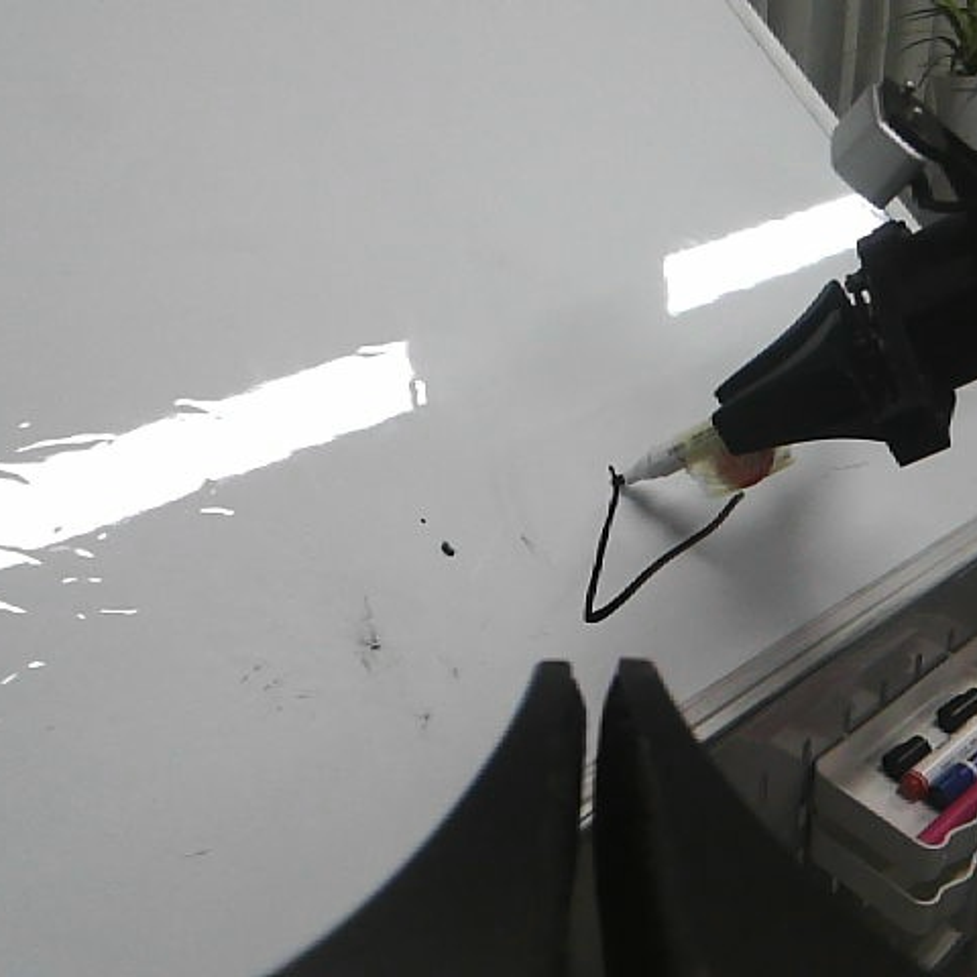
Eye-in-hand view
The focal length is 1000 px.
Prompt: Is the whiteboard at pixel <314, 314> left or right of the gripper, and by how much in metres? No need to be exact. Format: JSON Positive means right.
Response: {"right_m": -0.12}

Prompt: How far does the arm still need to advance before the fingertips are even with the whiteboard at pixel <314, 314> in metres? No need to be exact. Format: JSON
Response: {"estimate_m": 0.34}

